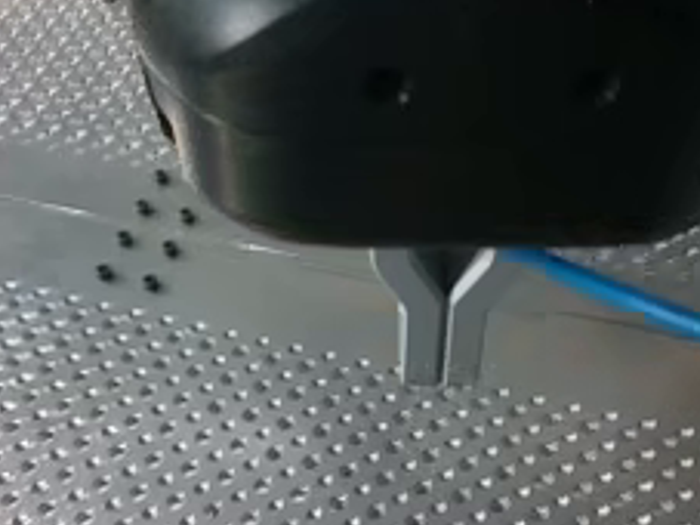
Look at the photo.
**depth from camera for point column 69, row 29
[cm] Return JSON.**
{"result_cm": 75.5}

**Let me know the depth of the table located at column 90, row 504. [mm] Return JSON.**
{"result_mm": 470}

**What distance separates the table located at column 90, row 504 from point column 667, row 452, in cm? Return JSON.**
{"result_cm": 30.1}

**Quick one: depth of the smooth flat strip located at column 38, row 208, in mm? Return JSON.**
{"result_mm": 618}

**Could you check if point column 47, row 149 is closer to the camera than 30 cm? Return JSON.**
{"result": false}

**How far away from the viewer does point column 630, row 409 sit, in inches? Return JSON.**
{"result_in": 20.1}

